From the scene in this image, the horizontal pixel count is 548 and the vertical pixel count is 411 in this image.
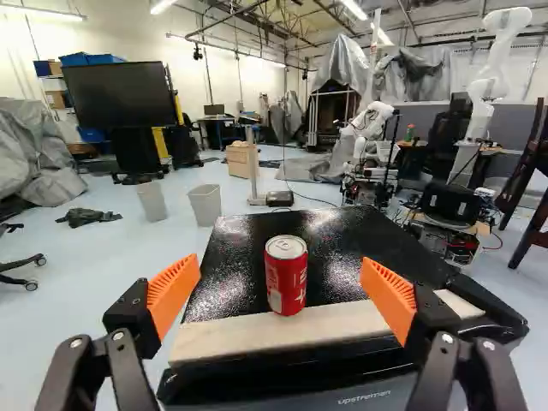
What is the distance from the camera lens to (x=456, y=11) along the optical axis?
5.18 meters

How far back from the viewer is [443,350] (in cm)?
9.6

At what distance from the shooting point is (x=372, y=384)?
0.840 ft

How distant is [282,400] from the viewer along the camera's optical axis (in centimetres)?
24.2

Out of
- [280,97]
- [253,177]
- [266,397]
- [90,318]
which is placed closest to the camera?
[266,397]

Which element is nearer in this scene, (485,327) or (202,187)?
(485,327)

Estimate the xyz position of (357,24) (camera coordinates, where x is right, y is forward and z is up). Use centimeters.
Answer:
(230.3, 616.0, 581.9)

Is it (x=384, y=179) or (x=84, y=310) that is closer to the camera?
(x=84, y=310)

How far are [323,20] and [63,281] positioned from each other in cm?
855.8

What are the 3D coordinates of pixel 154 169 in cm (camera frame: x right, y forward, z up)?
(-241.8, 387.1, 85.2)

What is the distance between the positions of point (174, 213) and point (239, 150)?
1564 millimetres

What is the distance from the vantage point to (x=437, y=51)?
296.1 centimetres

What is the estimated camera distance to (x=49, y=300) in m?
1.32

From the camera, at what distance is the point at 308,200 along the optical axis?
2.80 m

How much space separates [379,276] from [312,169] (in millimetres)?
3572

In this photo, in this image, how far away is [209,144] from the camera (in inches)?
274.96

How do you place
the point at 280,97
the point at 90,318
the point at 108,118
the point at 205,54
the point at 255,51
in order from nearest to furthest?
the point at 90,318 < the point at 108,118 < the point at 205,54 < the point at 255,51 < the point at 280,97

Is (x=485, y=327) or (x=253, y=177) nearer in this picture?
(x=485, y=327)

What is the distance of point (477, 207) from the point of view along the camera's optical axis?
124.1cm

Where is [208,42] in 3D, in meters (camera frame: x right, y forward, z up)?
(-2.077, 5.696, 4.838)

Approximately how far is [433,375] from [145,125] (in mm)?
4175

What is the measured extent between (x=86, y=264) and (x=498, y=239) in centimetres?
359.3

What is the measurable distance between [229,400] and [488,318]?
14.41 inches
